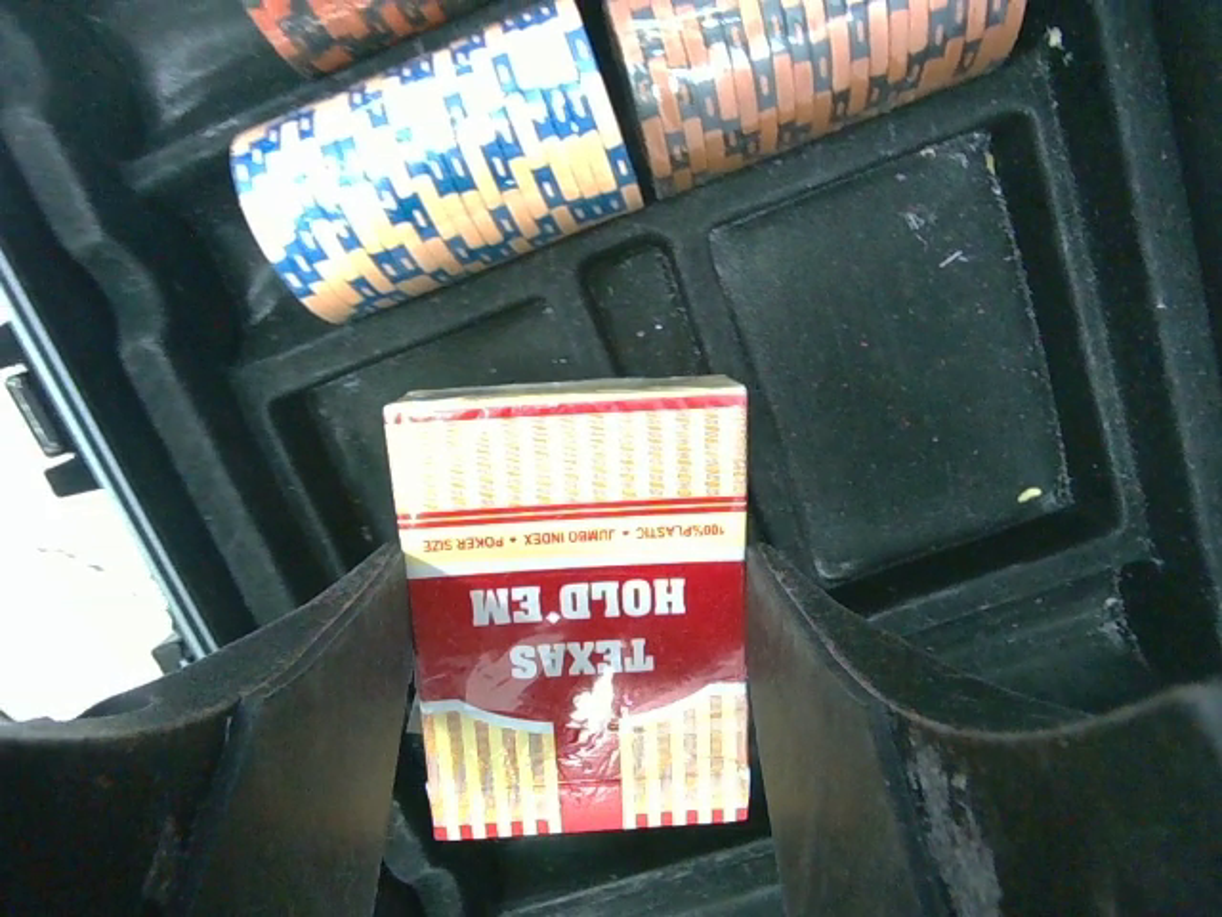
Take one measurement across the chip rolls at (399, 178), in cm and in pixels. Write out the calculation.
Real span ≈ 6.6 cm
Opposite edges: (255, 236), (607, 96)
Apparent span = √((607 − 255)² + (236 − 96)²) = 379 px
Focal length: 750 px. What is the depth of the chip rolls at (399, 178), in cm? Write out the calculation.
Distance = focal length × real span ÷ apparent span = 750 × 6.6 ÷ 379 = 13.1 cm
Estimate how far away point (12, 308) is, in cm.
13.2
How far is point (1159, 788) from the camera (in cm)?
3.8
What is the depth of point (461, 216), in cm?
13.4
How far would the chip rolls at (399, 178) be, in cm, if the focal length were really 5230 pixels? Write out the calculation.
Distance = focal length × real span ÷ apparent span = 5230 × 6.6 ÷ 379 = 91.1 cm
